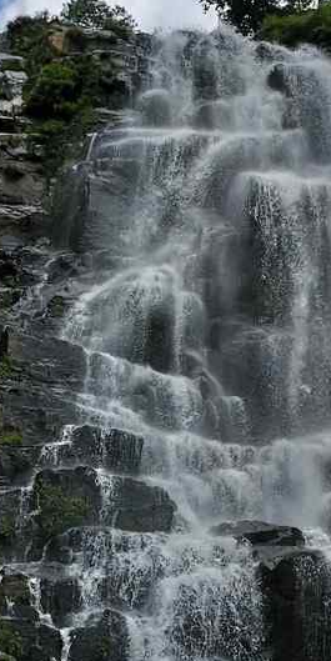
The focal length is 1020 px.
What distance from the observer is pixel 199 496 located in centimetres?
1843

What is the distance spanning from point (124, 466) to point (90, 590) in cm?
416

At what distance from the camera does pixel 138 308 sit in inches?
954

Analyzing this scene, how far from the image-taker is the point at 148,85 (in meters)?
35.1

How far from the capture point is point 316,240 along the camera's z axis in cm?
2608

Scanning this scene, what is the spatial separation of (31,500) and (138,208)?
13.0m

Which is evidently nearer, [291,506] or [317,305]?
[291,506]

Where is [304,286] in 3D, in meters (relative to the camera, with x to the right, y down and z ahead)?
(3.36, -1.03, 25.28)

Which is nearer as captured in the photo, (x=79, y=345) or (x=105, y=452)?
(x=105, y=452)

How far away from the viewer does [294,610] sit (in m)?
14.6

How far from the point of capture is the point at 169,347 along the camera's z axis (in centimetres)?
2352

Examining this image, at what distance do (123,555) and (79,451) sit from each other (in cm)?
357

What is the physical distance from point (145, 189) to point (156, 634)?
16790mm

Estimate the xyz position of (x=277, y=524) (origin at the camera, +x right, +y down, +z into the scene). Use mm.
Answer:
(2030, 3502, 18369)

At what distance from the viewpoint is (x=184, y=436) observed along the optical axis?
19.7 meters

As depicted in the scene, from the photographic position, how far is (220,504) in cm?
1860

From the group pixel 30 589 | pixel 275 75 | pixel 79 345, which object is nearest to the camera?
pixel 30 589

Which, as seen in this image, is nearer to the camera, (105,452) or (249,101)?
(105,452)

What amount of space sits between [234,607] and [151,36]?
89.8 ft

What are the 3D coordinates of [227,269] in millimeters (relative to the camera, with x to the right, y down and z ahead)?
(1525, -1482, 25530)

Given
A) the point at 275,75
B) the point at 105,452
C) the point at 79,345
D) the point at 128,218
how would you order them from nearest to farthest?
the point at 105,452, the point at 79,345, the point at 128,218, the point at 275,75

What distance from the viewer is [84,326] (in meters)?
24.1

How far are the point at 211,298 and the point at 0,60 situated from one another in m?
17.3
